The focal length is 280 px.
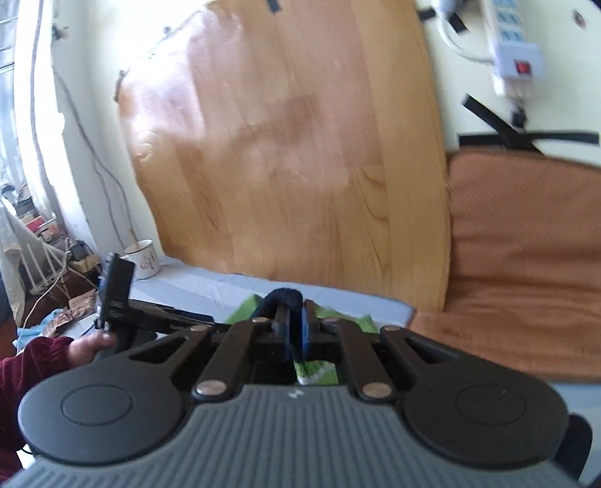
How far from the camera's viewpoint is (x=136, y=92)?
0.44m

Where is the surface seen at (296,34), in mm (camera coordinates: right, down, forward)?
(-7, -262, 271)

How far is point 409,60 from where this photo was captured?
0.759 feet

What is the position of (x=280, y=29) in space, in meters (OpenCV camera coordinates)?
(-0.027, -0.277, 0.275)

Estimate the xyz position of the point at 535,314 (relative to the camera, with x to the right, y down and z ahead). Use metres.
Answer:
(0.272, 0.076, 0.237)

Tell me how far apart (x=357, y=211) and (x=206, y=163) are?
0.26 m

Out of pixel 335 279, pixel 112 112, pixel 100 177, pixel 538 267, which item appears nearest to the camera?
pixel 538 267

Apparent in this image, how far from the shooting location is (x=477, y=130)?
0.23 meters

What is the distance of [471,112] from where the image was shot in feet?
0.76

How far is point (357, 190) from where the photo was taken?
321 millimetres

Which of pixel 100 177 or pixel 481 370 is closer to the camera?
pixel 481 370

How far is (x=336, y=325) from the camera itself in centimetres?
9.6

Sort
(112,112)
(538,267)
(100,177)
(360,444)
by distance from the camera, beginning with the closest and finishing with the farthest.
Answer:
1. (360,444)
2. (538,267)
3. (112,112)
4. (100,177)

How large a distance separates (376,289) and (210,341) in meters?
0.31

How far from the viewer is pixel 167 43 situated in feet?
1.14

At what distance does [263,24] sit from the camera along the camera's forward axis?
279 millimetres

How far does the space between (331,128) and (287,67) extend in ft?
0.33

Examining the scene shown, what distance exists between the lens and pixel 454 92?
23.1cm

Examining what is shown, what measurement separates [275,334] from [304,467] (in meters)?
0.06

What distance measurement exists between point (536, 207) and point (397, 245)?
0.566ft

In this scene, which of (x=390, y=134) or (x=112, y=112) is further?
(x=112, y=112)

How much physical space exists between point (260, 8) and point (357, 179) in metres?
0.27

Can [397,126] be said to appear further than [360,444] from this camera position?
Yes
